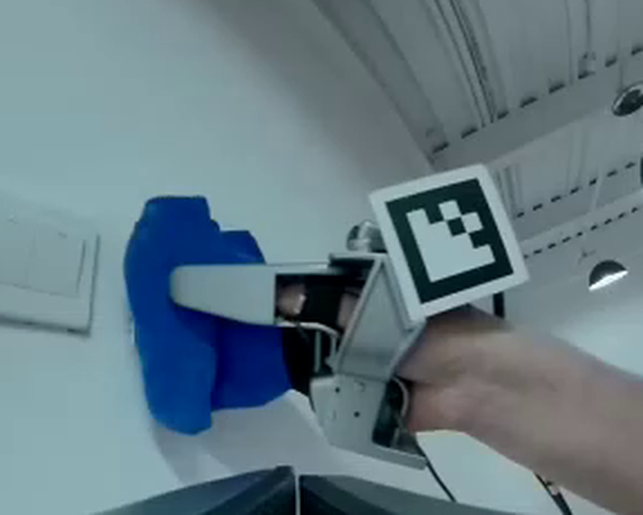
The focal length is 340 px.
Is the spot at pixel (222, 81) more in the foreground than the spot at pixel (435, 68)? True or false?
True
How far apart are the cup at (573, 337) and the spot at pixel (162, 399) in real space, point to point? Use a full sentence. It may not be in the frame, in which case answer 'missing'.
missing
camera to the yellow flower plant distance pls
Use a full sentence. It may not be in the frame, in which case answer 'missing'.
missing
Do you have the cloth in sight? True or false?
True
